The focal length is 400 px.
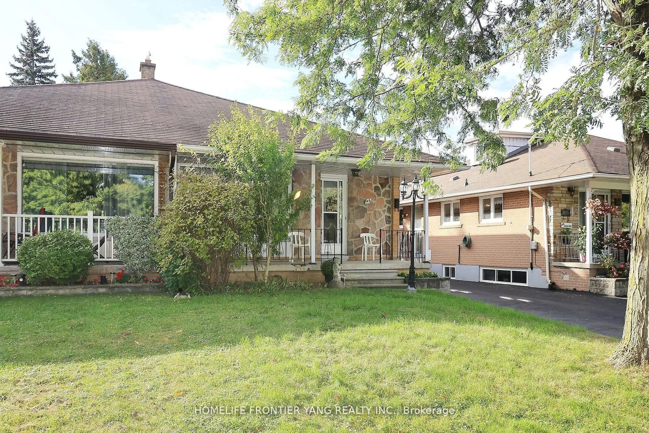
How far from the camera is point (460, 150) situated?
7184mm

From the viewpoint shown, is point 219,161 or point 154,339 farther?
point 219,161

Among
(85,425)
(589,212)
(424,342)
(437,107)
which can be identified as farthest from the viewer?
(589,212)

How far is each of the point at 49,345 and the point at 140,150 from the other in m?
5.53

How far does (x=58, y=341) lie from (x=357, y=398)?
3.85 meters

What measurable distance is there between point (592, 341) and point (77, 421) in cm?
611

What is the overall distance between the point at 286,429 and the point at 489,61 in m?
5.39

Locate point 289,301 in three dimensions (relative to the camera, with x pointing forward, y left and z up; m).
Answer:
(7.40, 0.65, -1.58)

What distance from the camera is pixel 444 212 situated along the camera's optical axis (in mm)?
18188

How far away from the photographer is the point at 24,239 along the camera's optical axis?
25.8 ft

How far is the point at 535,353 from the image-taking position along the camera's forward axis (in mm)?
4824

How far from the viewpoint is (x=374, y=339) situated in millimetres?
5156

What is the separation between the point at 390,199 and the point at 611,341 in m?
7.52

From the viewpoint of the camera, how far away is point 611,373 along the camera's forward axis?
14.1ft

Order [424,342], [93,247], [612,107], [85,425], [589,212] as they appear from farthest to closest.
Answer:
1. [589,212]
2. [93,247]
3. [424,342]
4. [612,107]
5. [85,425]

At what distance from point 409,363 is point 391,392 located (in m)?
0.76

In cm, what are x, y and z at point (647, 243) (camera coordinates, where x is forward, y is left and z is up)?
(438, -355, -30)

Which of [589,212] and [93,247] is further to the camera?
[589,212]

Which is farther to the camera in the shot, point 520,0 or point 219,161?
point 219,161

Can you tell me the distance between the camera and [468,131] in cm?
702

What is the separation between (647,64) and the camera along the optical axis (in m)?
3.84

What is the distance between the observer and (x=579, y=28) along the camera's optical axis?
5.54m

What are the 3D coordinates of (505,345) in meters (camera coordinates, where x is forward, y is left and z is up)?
(5.07, -2.30, -1.65)
